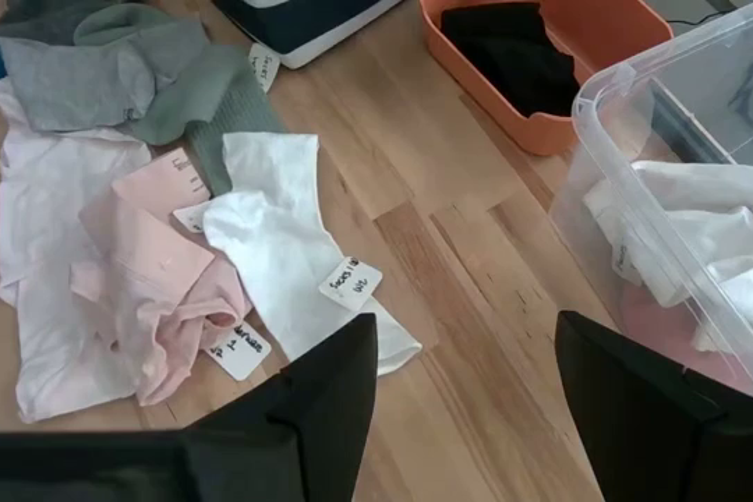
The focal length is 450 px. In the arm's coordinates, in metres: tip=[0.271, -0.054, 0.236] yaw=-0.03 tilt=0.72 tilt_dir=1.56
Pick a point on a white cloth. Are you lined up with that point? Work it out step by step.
White cloth: pixel (262, 223)
Going straight down, the gripper lands at: (453, 393)
Gap right in the image ≈ -0.153 m
Gap up in the image ≈ 0.129 m
Image right, in the arm's axes = (cos(yaw), sin(yaw)) = (cos(-0.03), sin(-0.03)) = (1.000, -0.030)
Image up, in the arm's axes = (-sin(yaw), cos(yaw)) = (0.030, 1.000)
Move = gap right · image right + gap up · image up = -0.153 · (1.000, -0.030) + 0.129 · (0.030, 1.000) = (-0.149, 0.134) m
Goal = tip + move = (0.271, -0.054) + (-0.149, 0.134) = (0.122, 0.080) m
Length of the move = √((-0.149)² + 0.134²) = 0.200 m
Lined up (within 0.02 m)? 0.200 ≥ 0.02, so no
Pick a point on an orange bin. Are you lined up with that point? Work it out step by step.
Orange bin: pixel (600, 29)
Going straight down, the gripper lands at: (453, 393)
Gap right in the image ≈ 0.141 m
Gap up in the image ≈ 0.318 m
Image right, in the arm's axes = (cos(yaw), sin(yaw)) = (cos(-0.03), sin(-0.03)) = (1.000, -0.030)
Image up, in the arm's axes = (-sin(yaw), cos(yaw)) = (0.030, 1.000)
Move = gap right · image right + gap up · image up = 0.141 · (1.000, -0.030) + 0.318 · (0.030, 1.000) = (0.151, 0.314) m
Goal = tip + move = (0.271, -0.054) + (0.151, 0.314) = (0.422, 0.260) m
Length of the move = √(0.151² + 0.314²) = 0.348 m
Lined up (within 0.02 m)? 0.348 ≥ 0.02, so no
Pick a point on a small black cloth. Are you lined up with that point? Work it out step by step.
Small black cloth: pixel (495, 32)
Going straight down, the gripper lands at: (453, 393)
Gap right in the image ≈ 0.043 m
Gap up in the image ≈ 0.308 m
Image right, in the arm's axes = (cos(yaw), sin(yaw)) = (cos(-0.03), sin(-0.03)) = (1.000, -0.030)
Image up, in the arm's axes = (-sin(yaw), cos(yaw)) = (0.030, 1.000)
Move = gap right · image right + gap up · image up = 0.043 · (1.000, -0.030) + 0.308 · (0.030, 1.000) = (0.052, 0.307) m
Goal = tip + move = (0.271, -0.054) + (0.052, 0.307) = (0.323, 0.253) m
Length of the move = √(0.052² + 0.307²) = 0.311 m
Lined up (within 0.02 m)? 0.311 ≥ 0.02, so no
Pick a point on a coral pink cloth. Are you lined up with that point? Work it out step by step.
Coral pink cloth: pixel (161, 287)
Going straight down, the gripper lands at: (453, 393)
Gap right in the image ≈ -0.205 m
Gap up in the image ≈ 0.067 m
Image right, in the arm's axes = (cos(yaw), sin(yaw)) = (cos(-0.03), sin(-0.03)) = (1.000, -0.030)
Image up, in the arm's axes = (-sin(yaw), cos(yaw)) = (0.030, 1.000)
Move = gap right · image right + gap up · image up = -0.205 · (1.000, -0.030) + 0.067 · (0.030, 1.000) = (-0.203, 0.073) m
Goal = tip + move = (0.271, -0.054) + (-0.203, 0.073) = (0.068, 0.019) m
Length of the move = √((-0.203)² + 0.073²) = 0.216 m
Lined up (within 0.02 m)? 0.216 ≥ 0.02, so no
